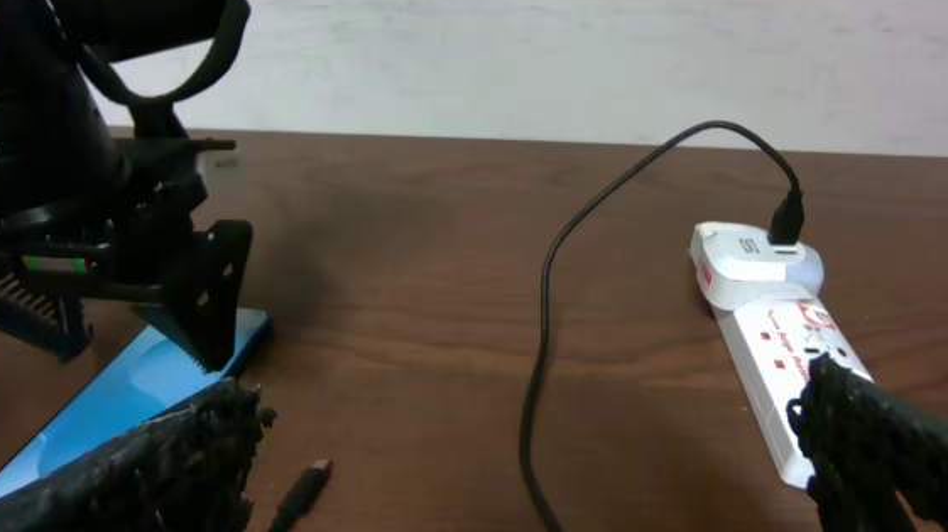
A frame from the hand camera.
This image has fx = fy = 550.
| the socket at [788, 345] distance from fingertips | 25.5 cm |
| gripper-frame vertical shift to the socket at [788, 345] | 11.2 cm down |
